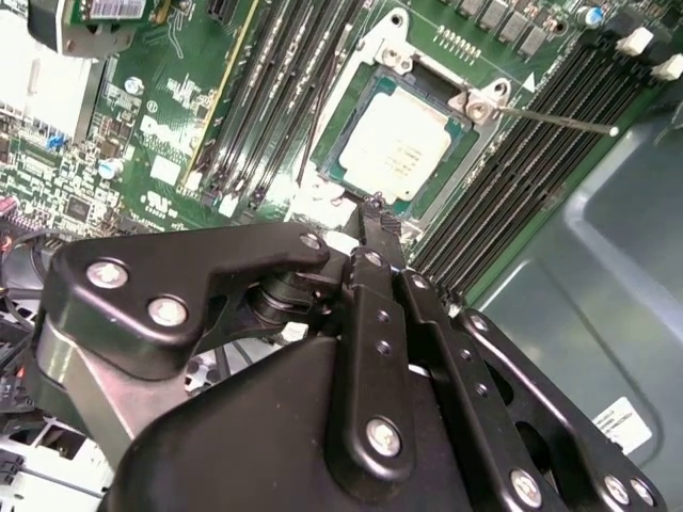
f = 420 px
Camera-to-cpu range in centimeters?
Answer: 19.9
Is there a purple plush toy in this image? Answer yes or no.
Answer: no
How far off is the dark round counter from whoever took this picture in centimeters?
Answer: can't see any dark round counter
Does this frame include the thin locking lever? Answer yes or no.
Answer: yes
